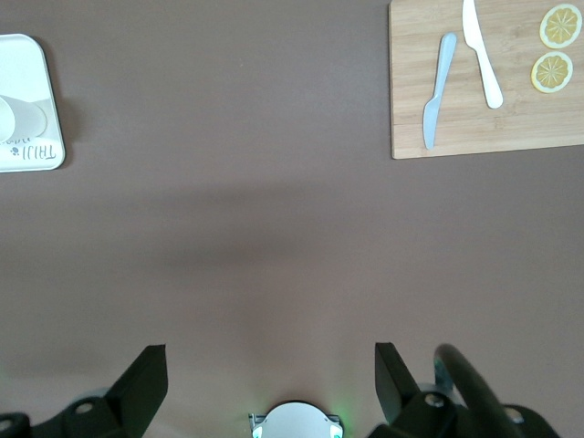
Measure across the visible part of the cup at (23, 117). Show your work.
Physical span ≈ 5.8 cm
Opposite edges: (23, 101), (23, 138)
Span in the image = 138 - 101 = 37 px
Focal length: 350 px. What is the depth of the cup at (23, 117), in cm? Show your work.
Depth = focal length * physical span / span in the image = 350 * 5.8 / 37 = 54.9 cm
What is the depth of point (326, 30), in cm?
55.3
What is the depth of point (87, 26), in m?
0.570
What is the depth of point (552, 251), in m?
0.617
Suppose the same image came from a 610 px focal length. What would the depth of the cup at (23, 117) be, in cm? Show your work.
Depth = focal length * physical span / span in the image = 610 * 5.8 / 37 = 95.6 cm
